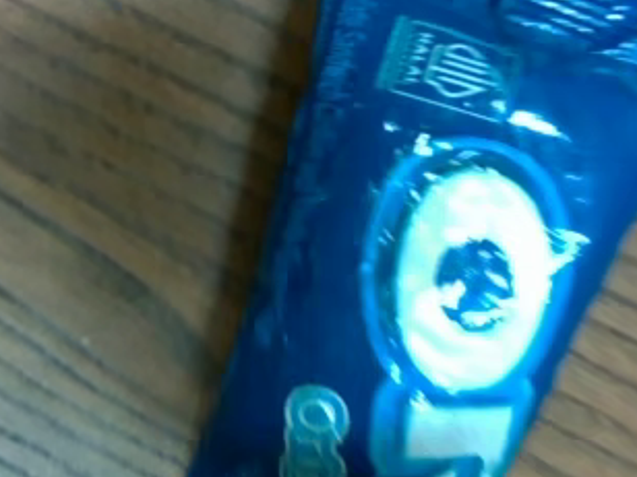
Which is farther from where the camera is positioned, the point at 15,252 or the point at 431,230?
the point at 15,252

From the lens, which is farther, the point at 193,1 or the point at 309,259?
the point at 193,1

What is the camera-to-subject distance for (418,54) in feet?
0.287

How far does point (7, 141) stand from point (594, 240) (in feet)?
0.307

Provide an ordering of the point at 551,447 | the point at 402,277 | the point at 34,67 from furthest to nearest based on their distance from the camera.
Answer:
1. the point at 551,447
2. the point at 34,67
3. the point at 402,277

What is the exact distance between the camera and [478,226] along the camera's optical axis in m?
0.087

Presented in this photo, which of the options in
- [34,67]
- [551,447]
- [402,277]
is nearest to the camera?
[402,277]

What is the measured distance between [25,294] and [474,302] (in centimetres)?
7.6

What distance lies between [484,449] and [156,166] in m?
0.070

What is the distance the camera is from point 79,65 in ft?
0.370

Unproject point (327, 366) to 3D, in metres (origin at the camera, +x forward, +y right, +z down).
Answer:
(0.086, 0.001, 0.017)

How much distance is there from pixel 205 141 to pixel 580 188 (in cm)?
6.1

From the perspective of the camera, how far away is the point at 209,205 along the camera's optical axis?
0.118 metres

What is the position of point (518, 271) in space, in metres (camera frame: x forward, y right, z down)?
(0.088, 0.026, 0.004)

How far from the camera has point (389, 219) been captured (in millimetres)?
86

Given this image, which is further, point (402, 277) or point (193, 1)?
point (193, 1)

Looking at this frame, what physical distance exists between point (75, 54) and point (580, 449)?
0.120m

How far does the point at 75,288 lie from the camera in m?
0.116

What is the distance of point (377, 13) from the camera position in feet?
0.287

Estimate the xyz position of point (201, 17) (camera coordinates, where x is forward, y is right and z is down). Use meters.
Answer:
(0.115, -0.020, -0.038)

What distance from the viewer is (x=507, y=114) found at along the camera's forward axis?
3.48 inches

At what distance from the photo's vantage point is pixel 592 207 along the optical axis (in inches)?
3.62

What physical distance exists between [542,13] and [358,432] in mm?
59
